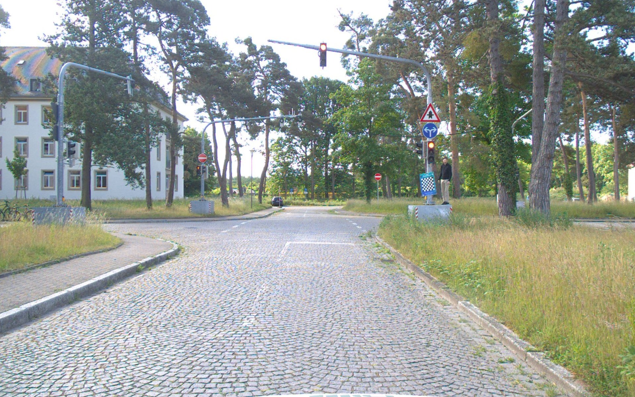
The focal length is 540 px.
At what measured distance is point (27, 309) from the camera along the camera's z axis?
23.8ft

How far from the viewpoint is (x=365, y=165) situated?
2039 inches

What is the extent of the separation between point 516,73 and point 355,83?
28532 millimetres

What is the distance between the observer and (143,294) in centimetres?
875

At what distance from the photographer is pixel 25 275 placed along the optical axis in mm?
9954

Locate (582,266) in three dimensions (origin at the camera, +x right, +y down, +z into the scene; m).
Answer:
(2.84, 0.69, 5.73)

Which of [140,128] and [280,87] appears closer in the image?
[140,128]

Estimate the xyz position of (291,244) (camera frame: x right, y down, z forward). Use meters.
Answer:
(-0.82, 1.38, 17.02)

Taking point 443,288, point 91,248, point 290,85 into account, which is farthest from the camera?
point 290,85

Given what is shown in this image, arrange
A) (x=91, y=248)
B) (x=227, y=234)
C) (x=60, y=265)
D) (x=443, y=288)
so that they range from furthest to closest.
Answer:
(x=227, y=234), (x=91, y=248), (x=60, y=265), (x=443, y=288)

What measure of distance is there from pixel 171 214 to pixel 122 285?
26780 mm

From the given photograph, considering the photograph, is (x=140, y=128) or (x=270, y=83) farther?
(x=270, y=83)

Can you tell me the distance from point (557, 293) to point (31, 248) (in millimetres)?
10644

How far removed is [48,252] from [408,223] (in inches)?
404

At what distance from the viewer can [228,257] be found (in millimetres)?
13587

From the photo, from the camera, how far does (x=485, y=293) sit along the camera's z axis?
794cm

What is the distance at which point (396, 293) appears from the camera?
347 inches

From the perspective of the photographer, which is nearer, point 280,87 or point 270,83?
point 270,83

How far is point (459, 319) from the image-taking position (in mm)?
7415

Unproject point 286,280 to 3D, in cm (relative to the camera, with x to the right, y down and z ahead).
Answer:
(-56, 141, 961)

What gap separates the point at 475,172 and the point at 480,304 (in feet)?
152

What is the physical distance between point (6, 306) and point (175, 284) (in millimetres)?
2792

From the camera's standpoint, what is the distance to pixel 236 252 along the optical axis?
14.9 m
